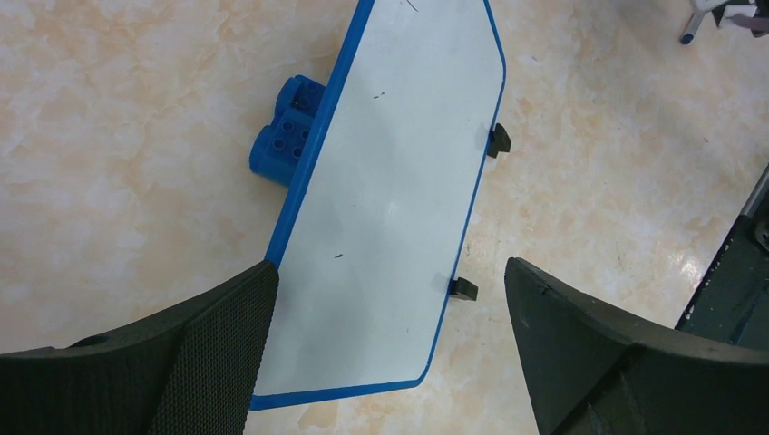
Query: For this frame, decide whether the end effector is aligned with the blue-framed whiteboard seen at (364, 249) to within 20mm. True or false?
Result: False.
Query: If I wanted my jaws lined up with the studded blue plastic block seen at (278, 144), how far would I slide sideways in millimeters? No need to be exact.
Result: 88mm to the left.
Query: The blue-framed whiteboard seen at (364, 249): still ahead of the fingertips after they advance 100mm in the direction they face? True or false?
Result: False.
Query: How much approach distance remains between the fingertips and the studded blue plastic block seen at (278, 144) in millimeters? No need to be exact.
Result: The studded blue plastic block seen at (278, 144): 160mm.
